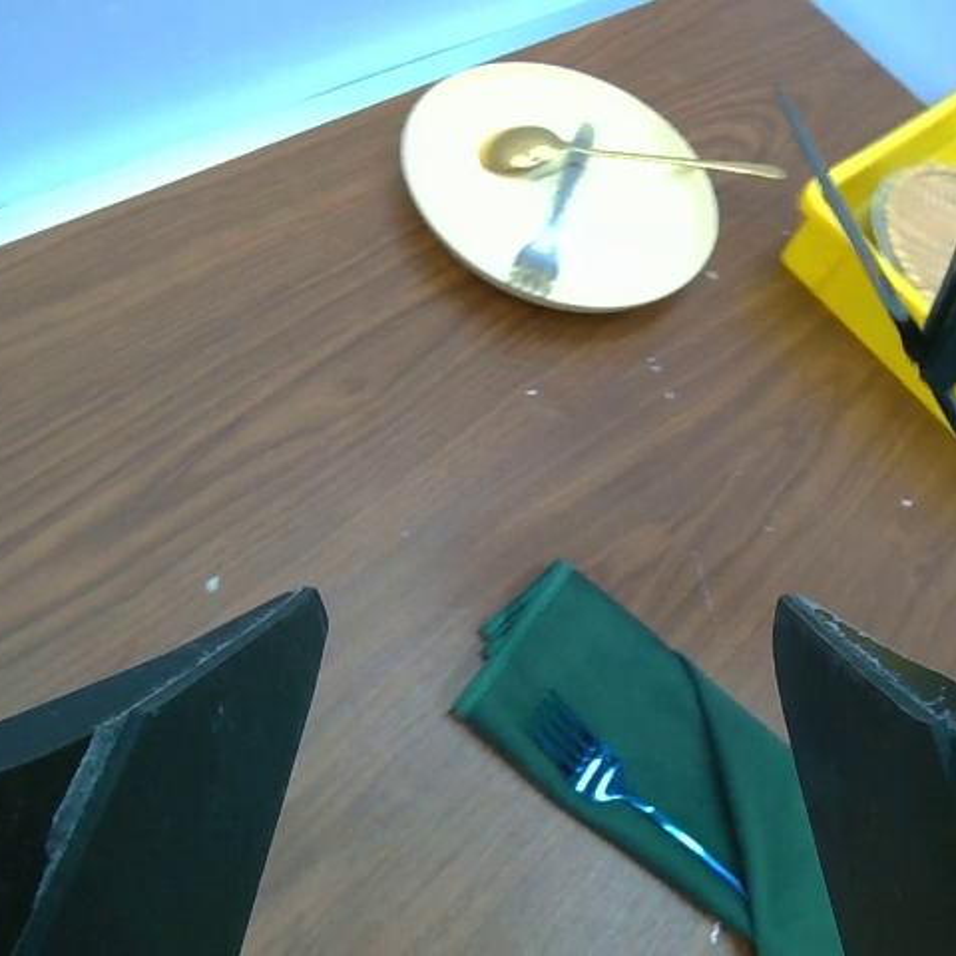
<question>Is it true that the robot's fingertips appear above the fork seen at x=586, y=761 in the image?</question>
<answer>Yes.</answer>
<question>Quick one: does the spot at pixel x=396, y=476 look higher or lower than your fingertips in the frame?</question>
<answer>The spot at pixel x=396, y=476 is higher in the frame.</answer>
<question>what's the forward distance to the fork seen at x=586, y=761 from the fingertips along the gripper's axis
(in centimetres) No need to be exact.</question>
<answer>That'd be 6 centimetres.</answer>
